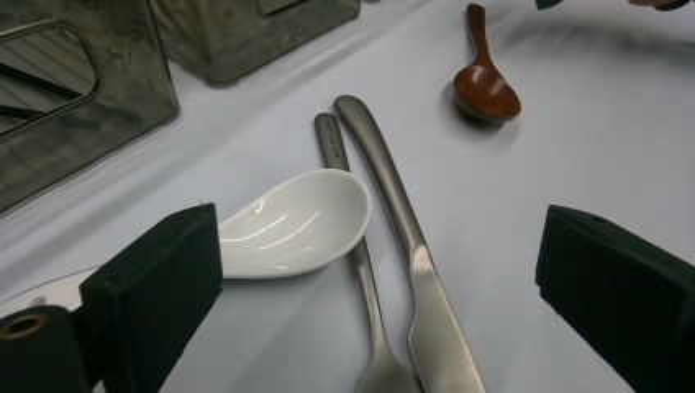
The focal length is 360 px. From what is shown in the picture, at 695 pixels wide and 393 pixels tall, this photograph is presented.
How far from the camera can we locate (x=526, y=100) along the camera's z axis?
24.0cm

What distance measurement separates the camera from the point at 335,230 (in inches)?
5.41

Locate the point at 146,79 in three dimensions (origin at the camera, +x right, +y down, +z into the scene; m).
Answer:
(-0.092, -0.054, 0.162)

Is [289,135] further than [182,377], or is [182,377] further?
[289,135]

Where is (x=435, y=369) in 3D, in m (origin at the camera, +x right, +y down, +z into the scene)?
(0.030, 0.059, 0.120)

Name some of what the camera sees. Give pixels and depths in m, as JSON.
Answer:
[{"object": "smooth white ceramic spoon", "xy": [295, 223], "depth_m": 0.141}, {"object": "brushed-steel fork", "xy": [371, 298], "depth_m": 0.133}]

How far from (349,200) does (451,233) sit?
53 millimetres

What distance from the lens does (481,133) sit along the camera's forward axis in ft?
0.692

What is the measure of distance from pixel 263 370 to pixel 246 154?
0.102 m

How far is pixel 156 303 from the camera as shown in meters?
0.063

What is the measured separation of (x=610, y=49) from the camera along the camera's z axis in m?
0.305

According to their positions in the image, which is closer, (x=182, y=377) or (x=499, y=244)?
(x=182, y=377)

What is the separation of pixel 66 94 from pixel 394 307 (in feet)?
0.646

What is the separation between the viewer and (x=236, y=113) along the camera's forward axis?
0.643 feet

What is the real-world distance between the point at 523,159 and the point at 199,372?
0.617 ft

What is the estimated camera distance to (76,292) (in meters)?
0.110

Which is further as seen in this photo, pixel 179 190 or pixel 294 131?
pixel 294 131

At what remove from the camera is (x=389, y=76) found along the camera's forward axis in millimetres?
238
